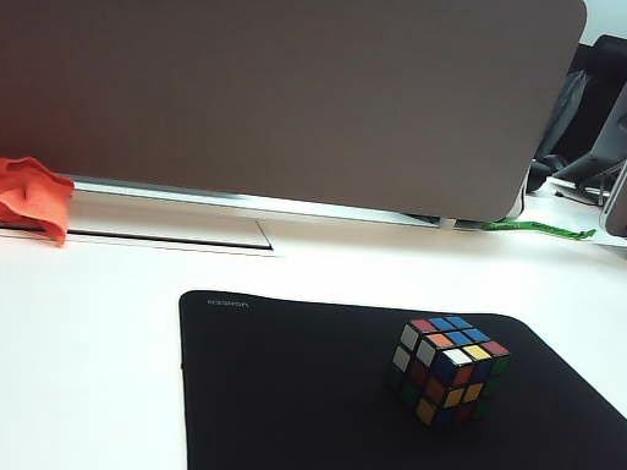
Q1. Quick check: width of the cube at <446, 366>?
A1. 80 millimetres.

